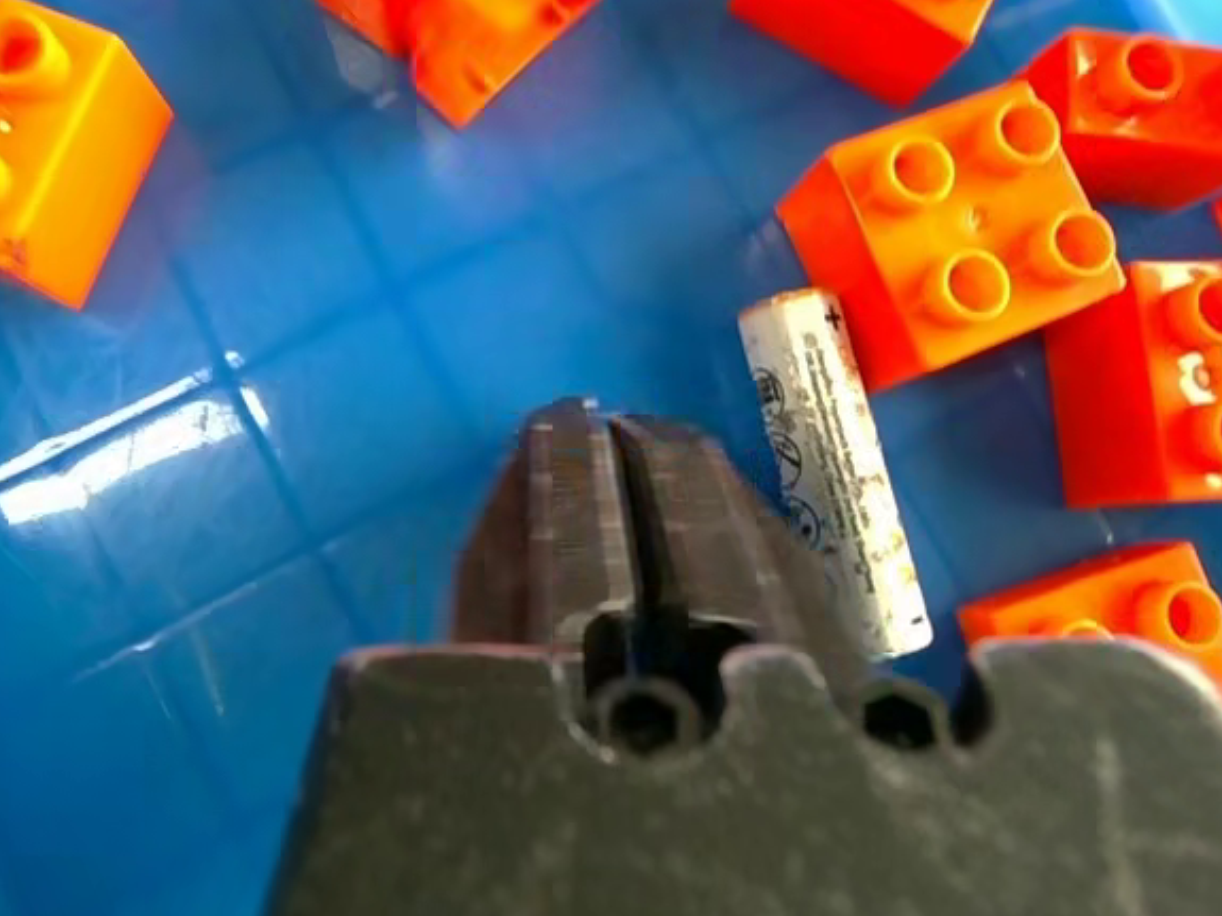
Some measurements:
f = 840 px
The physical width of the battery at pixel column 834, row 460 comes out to 1.4 centimetres.
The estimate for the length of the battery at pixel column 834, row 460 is 4.8 centimetres.
